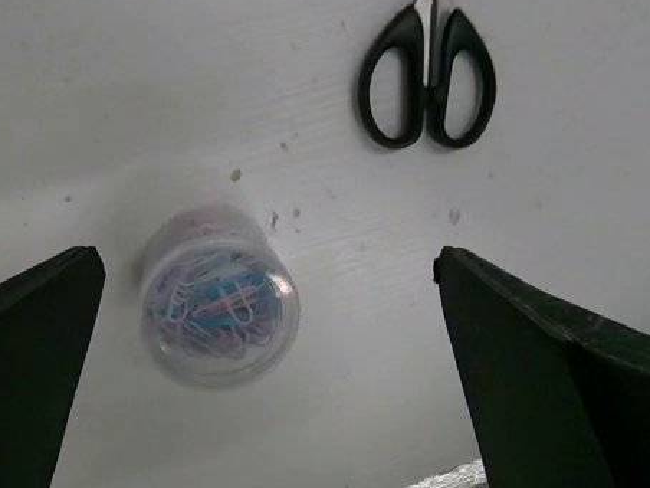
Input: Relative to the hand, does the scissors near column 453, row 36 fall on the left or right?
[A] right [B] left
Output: A
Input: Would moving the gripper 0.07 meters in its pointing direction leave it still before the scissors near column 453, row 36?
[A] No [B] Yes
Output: B
